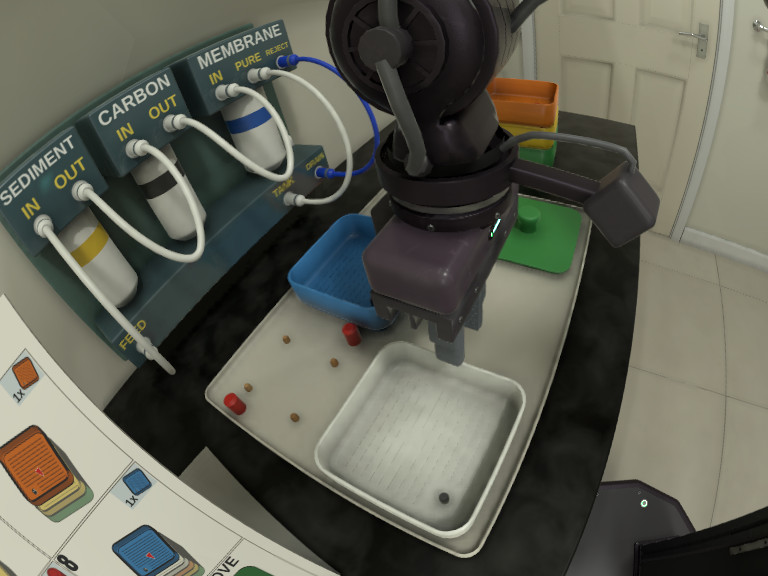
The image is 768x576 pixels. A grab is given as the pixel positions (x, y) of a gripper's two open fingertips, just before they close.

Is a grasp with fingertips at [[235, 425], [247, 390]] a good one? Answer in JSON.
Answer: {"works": true}

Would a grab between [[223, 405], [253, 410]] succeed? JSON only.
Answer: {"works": true}

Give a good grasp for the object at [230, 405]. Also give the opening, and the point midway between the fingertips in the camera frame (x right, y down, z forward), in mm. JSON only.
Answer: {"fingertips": [[226, 419], [249, 394]], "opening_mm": 37, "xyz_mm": [-151, 123, 347]}

